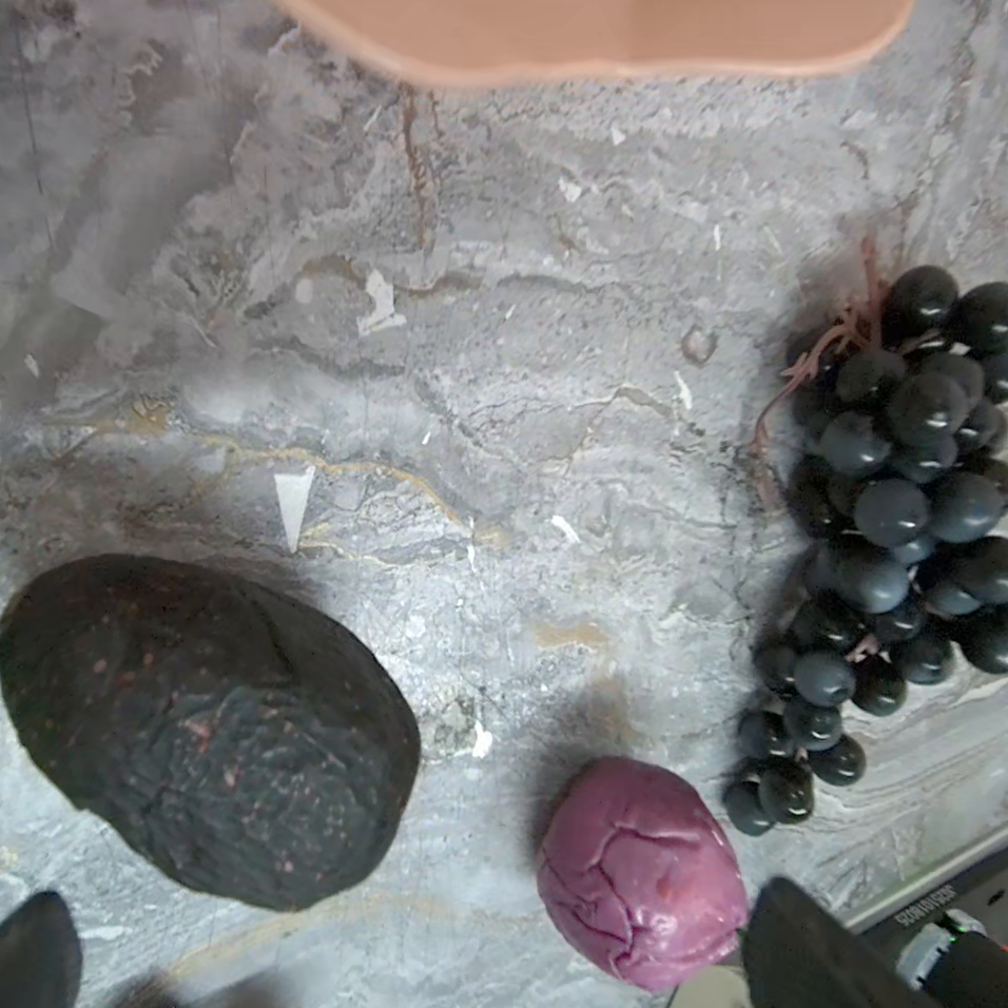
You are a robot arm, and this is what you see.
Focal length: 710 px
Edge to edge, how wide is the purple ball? 5.4 cm
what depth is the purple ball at 19.4 cm
